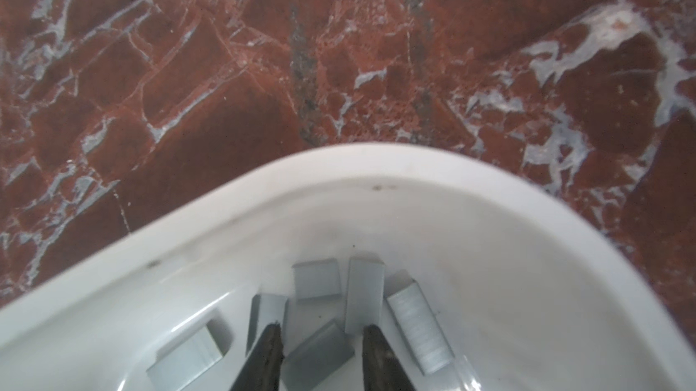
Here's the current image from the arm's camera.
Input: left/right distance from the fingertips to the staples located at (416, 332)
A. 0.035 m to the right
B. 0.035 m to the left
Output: A.
